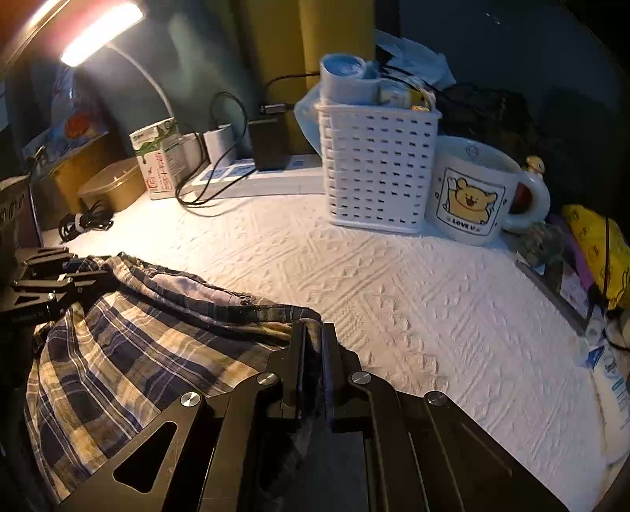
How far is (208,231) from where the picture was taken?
0.789ft

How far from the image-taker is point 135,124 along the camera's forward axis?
28.3cm

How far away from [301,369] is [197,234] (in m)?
0.211

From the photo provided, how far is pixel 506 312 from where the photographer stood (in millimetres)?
140

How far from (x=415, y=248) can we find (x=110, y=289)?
280 mm

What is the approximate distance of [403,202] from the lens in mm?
190

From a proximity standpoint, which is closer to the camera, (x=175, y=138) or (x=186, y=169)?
(x=175, y=138)

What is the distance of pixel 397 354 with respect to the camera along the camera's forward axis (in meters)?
0.135

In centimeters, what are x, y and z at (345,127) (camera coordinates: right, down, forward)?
(2.4, -10.5, 15.7)

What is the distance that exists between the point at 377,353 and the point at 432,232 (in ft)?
0.434

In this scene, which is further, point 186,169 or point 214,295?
point 186,169

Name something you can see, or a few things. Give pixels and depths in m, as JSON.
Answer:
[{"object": "bear mug", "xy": [472, 193], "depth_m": 0.162}]

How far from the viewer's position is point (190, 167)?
12.53 inches

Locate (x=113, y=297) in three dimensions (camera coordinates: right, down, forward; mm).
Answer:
(-179, 26, 162)

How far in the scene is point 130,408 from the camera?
0.092 meters

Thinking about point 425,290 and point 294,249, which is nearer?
point 425,290

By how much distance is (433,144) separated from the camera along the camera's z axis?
148mm

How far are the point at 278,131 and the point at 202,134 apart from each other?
15.0 cm
